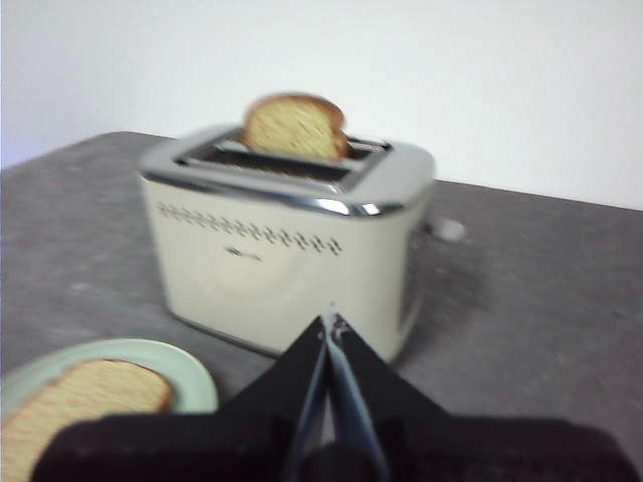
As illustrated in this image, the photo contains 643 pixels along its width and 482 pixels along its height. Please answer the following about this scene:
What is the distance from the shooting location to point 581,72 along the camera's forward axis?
2.097 ft

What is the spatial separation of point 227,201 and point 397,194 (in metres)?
0.13

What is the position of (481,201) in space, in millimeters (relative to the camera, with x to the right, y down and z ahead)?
(244, -61, 727)

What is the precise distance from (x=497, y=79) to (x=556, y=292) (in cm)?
34.4

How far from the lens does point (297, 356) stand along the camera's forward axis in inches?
4.01

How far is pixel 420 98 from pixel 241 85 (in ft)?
1.14

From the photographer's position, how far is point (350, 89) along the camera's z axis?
2.580 ft

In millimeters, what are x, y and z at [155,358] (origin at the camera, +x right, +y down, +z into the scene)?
(-158, 109, 413)

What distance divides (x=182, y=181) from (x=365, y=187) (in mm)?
147

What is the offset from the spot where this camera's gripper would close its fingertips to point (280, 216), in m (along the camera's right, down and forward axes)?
(-0.036, -0.043, 0.202)

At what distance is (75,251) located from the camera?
23.93 inches

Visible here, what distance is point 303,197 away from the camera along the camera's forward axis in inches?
12.96

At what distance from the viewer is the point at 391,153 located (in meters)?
0.41

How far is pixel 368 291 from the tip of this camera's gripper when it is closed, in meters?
0.22

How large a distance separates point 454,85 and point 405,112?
0.296ft

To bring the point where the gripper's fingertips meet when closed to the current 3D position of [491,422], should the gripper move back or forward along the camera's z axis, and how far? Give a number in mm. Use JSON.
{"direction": "back", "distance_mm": 75}

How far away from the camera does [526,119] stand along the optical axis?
69.8cm

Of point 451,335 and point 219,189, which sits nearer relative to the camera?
point 219,189

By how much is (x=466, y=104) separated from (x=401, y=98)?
0.349 feet

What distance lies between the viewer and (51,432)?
0.35 m

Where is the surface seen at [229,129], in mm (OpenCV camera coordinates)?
(-103, -114, 465)

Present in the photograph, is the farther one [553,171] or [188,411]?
[553,171]

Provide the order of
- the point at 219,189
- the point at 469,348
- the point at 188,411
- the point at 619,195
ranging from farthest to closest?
1. the point at 619,195
2. the point at 469,348
3. the point at 188,411
4. the point at 219,189

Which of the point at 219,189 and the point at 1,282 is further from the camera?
the point at 1,282

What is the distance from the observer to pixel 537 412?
15.07 inches

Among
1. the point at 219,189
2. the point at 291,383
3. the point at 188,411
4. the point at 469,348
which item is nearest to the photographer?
the point at 291,383

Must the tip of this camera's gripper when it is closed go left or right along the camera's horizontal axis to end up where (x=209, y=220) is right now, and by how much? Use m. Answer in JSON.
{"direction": "left", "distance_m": 0.097}
